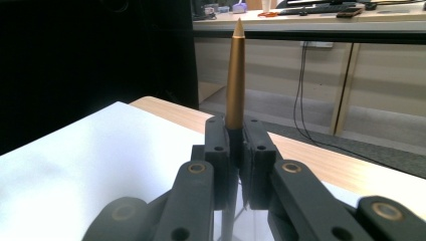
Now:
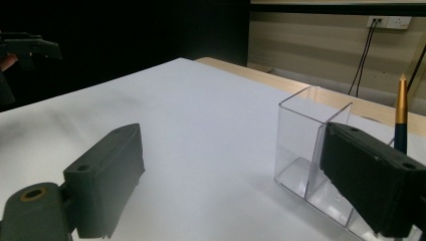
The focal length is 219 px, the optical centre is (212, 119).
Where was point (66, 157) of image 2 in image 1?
out of view
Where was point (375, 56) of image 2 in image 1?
[311, 71]
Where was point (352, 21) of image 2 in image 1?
[287, 41]
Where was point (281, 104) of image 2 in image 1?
hidden
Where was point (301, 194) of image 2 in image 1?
out of view
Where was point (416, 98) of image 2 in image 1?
[350, 106]
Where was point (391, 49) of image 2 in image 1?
[323, 64]
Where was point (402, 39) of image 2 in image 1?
[330, 55]
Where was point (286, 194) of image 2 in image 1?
out of view
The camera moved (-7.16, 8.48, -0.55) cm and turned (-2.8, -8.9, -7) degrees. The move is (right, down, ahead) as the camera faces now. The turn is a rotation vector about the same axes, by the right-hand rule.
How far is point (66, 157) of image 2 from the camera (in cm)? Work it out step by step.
Match in image 1: out of view, so can't triangulate
Estimated depth: about 32.9 cm
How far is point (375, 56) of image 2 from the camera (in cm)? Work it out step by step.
Match in image 1: (311, 71)
Lens distortion: small
Corrected for the turn = (311, 71) rotated by (2.8, 8.9, 7) degrees = (363, 71)
Shift in y = 71 - 56 = 15 px
Pixels from centre = 71 - 119 = -48 px
Depth = (focal length * move down - pixels from centre * move ahead) / shift = (219 * 8.48 - (-48) * (-0.55)) / 15 = (1857.12 - 26.4) / 15 = 1830.72 / 15 = 122.0 cm
